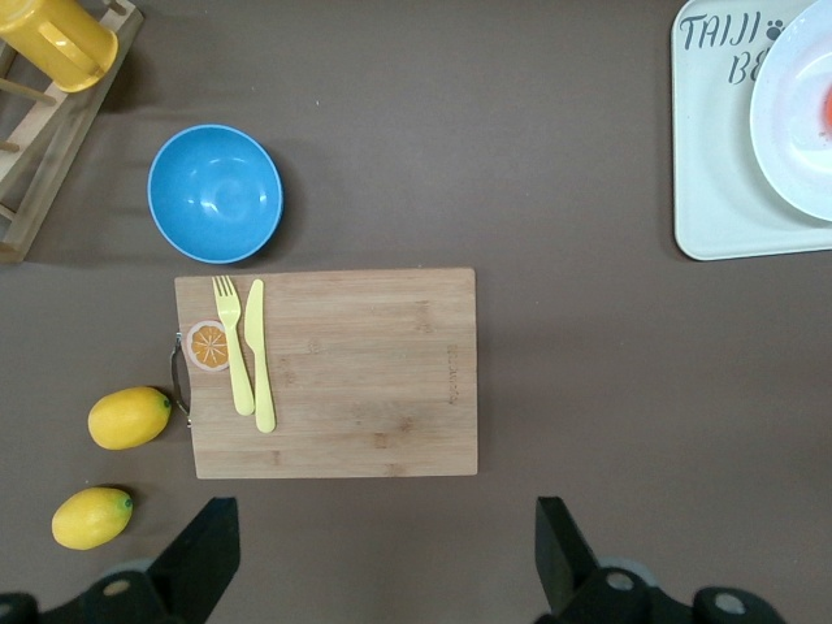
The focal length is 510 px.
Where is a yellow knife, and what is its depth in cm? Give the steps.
Position in the image: (260, 354)
Edges: (252, 283), (264, 431)
Span in the image = sqrt((264 - 252)^2 + (431 - 283)^2) = 148 px
True span ≈ 16.9 cm
Depth = focal length * true span / span in the image = 510 * 16.9 / 148 = 58.2 cm
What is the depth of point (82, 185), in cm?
54.8
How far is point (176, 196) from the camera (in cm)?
52.1
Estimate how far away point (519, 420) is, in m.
0.577
